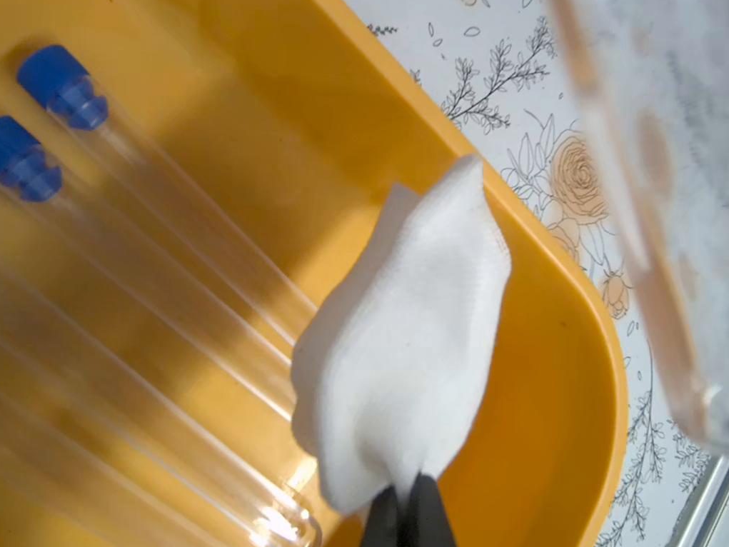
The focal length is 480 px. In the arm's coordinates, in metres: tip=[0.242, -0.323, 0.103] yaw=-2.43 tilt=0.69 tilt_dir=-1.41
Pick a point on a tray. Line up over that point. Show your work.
Tray: at (560, 466)
Where the gripper would land: (308, 403)
Gap right in the picture ≈ 0.070 m
Gap up in the picture ≈ -0.015 m
Picture right, in the arm's axes = (cos(yaw), sin(yaw)) = (cos(-2.43), sin(-2.43)) = (-0.757, -0.653)
Picture up, in the arm's axes = (-sin(yaw), cos(yaw)) = (0.653, -0.757)
Move = gap right * picture right + gap up * picture up = 0.070 * (-0.757, -0.653) + (-0.015) * (0.653, -0.757) = (-0.063, -0.034) m
Goal = tip + move = (0.242, -0.323) + (-0.063, -0.034) = (0.179, -0.357) m
Length of the move = sqrt((-0.063)^2 + (-0.034)^2) = 0.072 m
Lined up before the move (within 0.02 m)? 0.072 >= 0.02, so no
